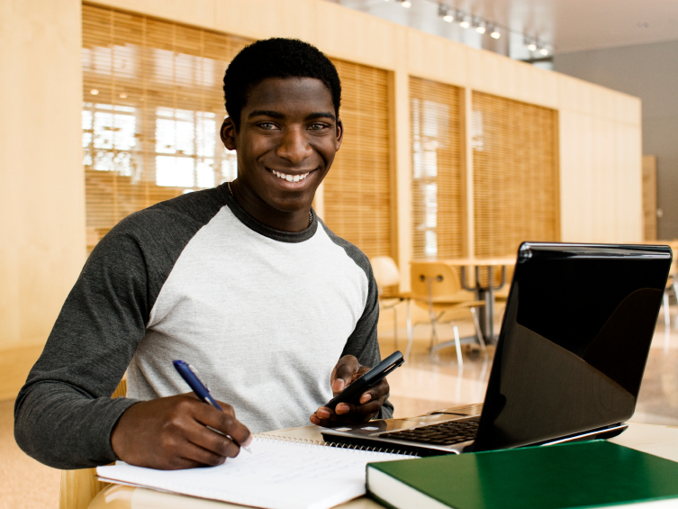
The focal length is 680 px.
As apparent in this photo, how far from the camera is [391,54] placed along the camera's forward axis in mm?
7595

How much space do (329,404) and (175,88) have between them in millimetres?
5100

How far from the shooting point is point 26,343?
4.72 meters

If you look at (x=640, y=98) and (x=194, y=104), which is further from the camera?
(x=640, y=98)

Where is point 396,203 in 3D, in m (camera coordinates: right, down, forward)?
(0.65, -0.58, 7.66)

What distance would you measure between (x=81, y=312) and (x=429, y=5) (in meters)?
11.3

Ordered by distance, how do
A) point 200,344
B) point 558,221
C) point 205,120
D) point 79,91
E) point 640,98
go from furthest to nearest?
1. point 640,98
2. point 558,221
3. point 205,120
4. point 79,91
5. point 200,344

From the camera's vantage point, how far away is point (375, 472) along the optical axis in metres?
0.65

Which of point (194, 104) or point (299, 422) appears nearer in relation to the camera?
point (299, 422)

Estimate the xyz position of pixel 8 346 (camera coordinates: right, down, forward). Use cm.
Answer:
(-223, 62, 464)

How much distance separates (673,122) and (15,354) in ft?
43.6

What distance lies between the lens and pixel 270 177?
1.23 metres

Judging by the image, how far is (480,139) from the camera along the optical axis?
350 inches

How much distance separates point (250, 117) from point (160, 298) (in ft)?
1.18

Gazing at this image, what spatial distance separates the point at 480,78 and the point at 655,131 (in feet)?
22.9

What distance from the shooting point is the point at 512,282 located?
2.21ft

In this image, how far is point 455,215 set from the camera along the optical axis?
8567mm

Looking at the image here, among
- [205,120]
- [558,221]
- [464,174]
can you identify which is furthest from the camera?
[558,221]

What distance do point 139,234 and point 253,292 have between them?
212 millimetres

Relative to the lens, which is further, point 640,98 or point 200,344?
point 640,98

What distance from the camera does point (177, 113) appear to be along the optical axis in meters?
5.71

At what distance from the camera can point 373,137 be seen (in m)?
7.53

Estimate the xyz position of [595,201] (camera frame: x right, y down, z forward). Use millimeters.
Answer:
(4267, -883, 11288)
